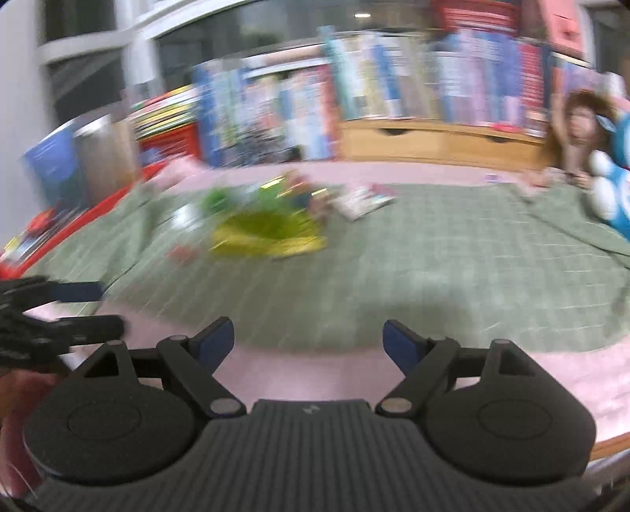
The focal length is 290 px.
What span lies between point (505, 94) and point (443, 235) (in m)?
0.447

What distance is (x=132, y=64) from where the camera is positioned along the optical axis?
76.9cm

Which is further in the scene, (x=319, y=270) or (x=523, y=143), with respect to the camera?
(x=523, y=143)

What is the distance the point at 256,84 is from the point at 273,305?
0.577 metres

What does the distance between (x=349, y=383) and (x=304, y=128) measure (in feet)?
2.027

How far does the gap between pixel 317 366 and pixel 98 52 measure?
113.2 centimetres

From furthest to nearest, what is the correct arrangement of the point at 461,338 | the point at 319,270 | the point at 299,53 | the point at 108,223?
the point at 299,53
the point at 108,223
the point at 319,270
the point at 461,338

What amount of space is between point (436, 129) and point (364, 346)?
0.520m

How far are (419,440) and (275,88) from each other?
727 millimetres

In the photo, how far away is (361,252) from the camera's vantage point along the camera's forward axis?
33.3cm

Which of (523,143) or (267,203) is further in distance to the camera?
(523,143)

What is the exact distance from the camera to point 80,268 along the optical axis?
36.7cm

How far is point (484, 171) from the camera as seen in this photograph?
51.6 centimetres

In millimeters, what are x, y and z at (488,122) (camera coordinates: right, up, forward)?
(392, 286, 522)

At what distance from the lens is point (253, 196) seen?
36.0 centimetres

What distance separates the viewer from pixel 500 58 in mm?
437

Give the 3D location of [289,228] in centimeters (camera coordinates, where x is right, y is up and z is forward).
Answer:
(-2.6, 2.7, 35.5)

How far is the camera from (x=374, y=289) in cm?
27.8

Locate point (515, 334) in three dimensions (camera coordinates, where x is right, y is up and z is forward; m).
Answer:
(0.176, -0.072, 0.202)

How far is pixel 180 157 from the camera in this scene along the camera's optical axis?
71.5 cm

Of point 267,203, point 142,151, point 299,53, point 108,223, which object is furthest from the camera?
point 142,151

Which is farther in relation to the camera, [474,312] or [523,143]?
[523,143]

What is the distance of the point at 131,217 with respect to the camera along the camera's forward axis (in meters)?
0.477
